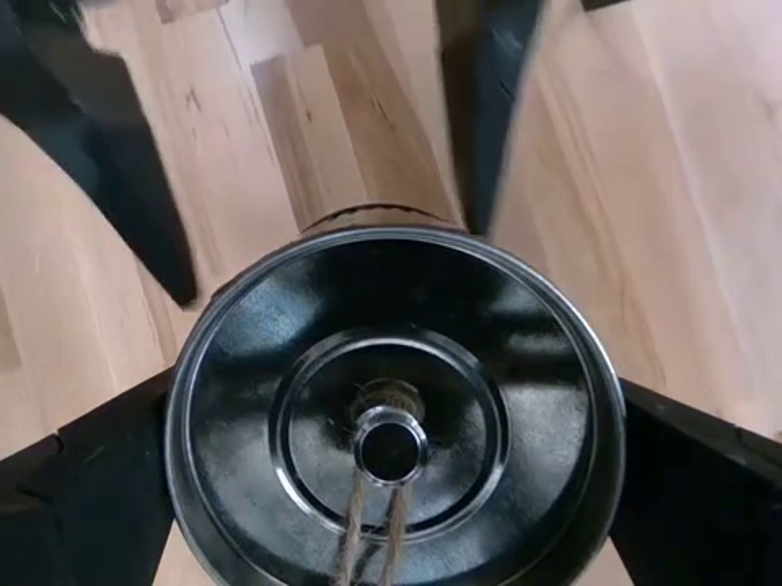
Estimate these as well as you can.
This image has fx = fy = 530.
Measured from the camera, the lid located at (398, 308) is 3.3 inches away.
